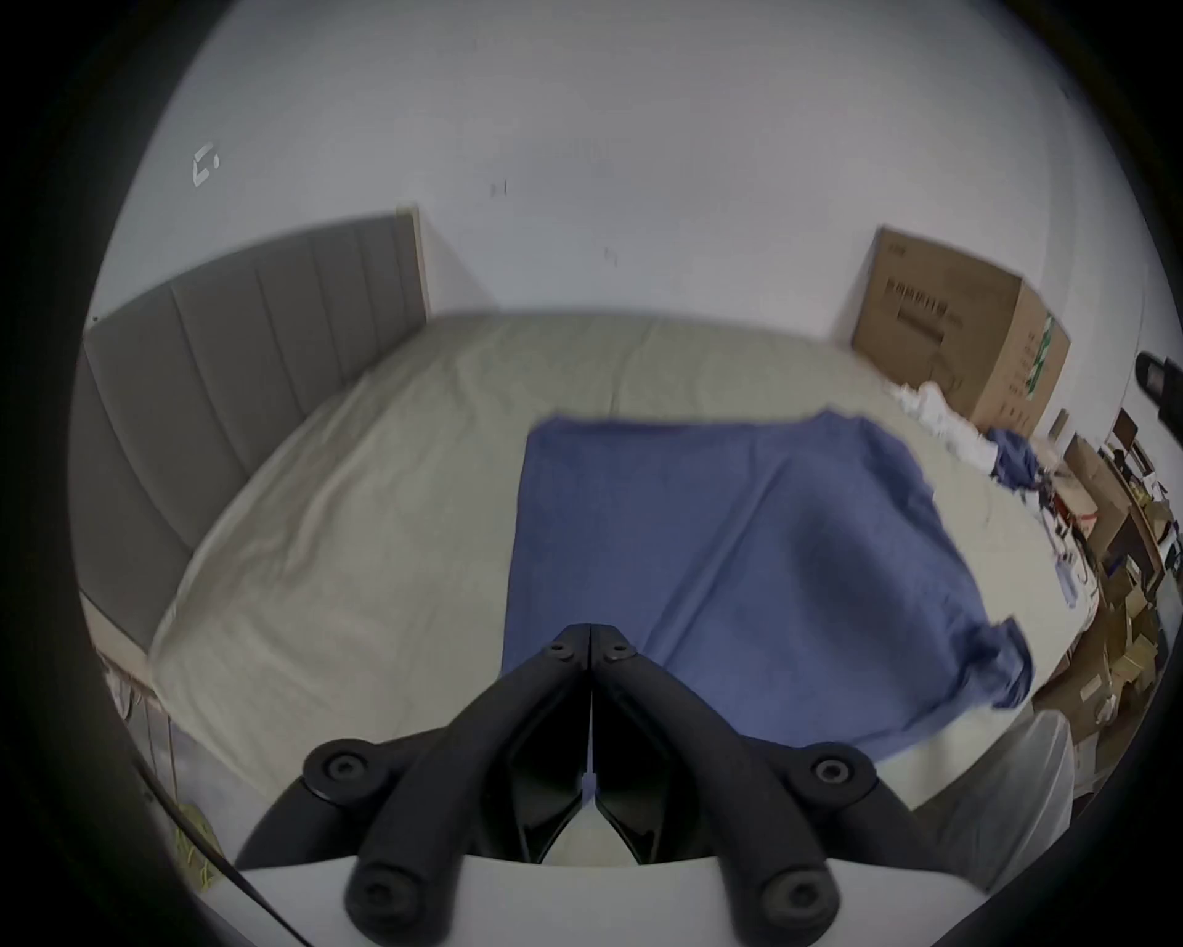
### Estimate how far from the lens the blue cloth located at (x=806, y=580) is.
I'd say 30.0 cm.

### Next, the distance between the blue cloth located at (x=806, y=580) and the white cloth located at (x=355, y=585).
44.3 cm

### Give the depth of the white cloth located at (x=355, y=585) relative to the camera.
27.7 cm.

